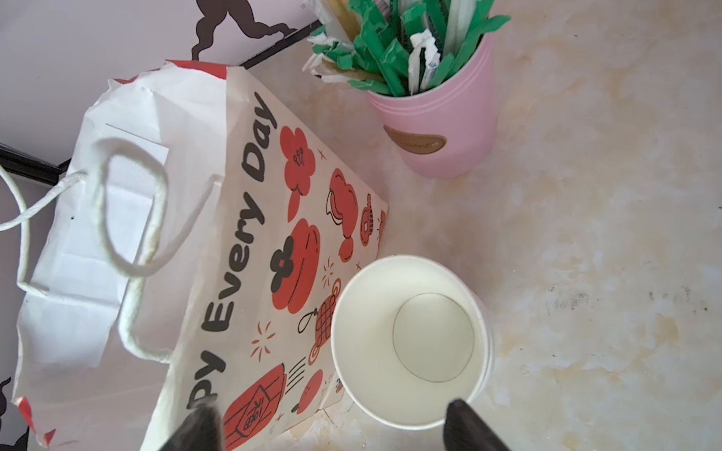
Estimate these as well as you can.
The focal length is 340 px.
Please verify whether the lens is less than 20in from the point at column 119, row 201.
Answer: Yes.
Where along the depth axis is the point at column 240, row 262, counting from the camera?
Answer: 6.4in.
Checking: how far is the point at column 419, row 330 from my camera right now?
Answer: 10.8in.
How far is the point at column 240, row 262 from the point at column 318, row 54?
Answer: 5.1in.
How much more remote from the camera is the point at column 680, row 48 than the point at column 692, row 429?
Answer: 2.3in.
33in: is the point at column 473, row 187 farther than that from the camera?
Answer: No.
From where this photo was taken, how far away is the point at column 318, row 54?
Answer: 8.2in.
